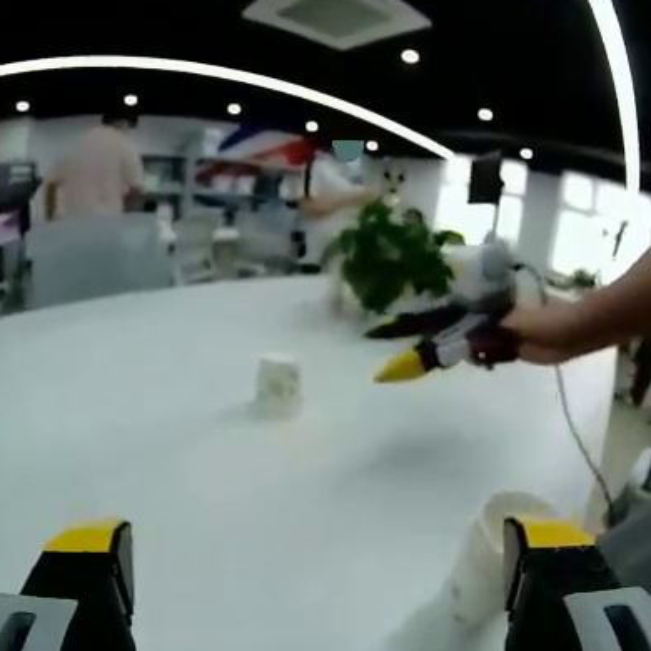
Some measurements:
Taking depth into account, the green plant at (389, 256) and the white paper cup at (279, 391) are 0.421 m apart.
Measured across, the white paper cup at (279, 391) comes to 0.059 m.
